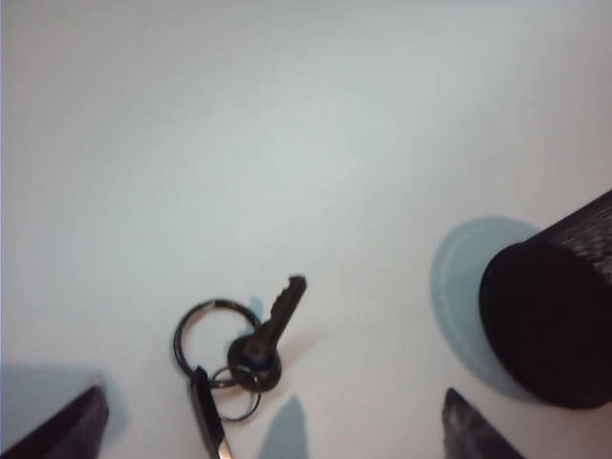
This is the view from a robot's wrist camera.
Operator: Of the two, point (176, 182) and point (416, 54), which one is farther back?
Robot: point (416, 54)
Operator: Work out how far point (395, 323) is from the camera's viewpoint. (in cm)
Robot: around 19.3 cm
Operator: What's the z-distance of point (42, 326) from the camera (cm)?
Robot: around 16.0 cm
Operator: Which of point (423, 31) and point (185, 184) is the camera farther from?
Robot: point (423, 31)
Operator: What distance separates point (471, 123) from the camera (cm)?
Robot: around 25.7 cm
